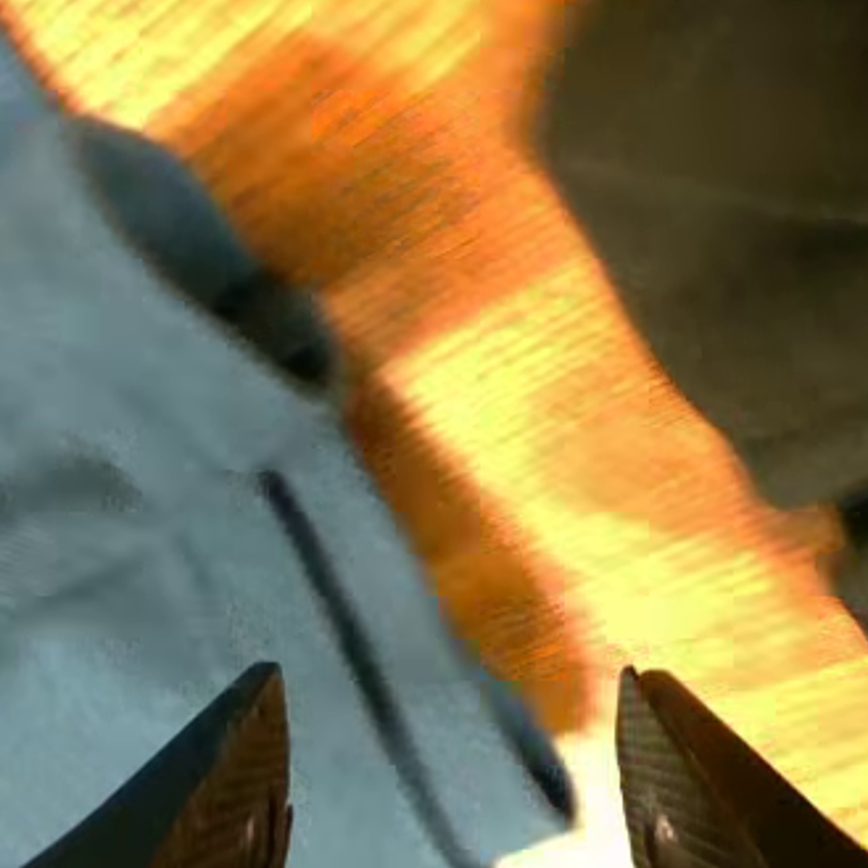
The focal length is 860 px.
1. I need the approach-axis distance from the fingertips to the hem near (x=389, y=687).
Looks like 3.6 cm.
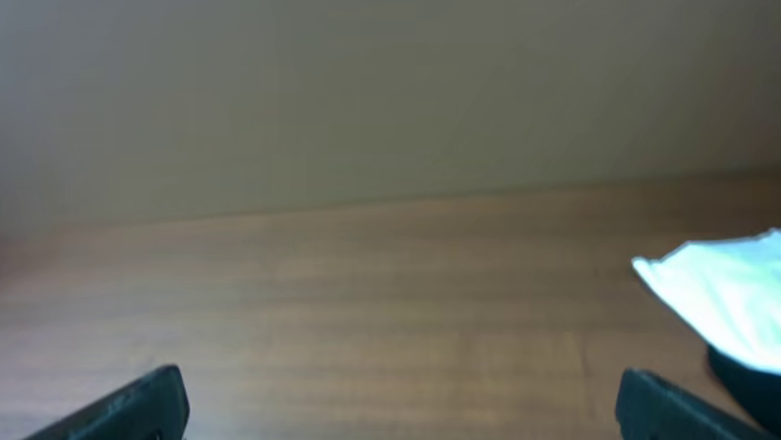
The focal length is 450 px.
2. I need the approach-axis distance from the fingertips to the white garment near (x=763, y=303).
Looks like 25.5 cm.
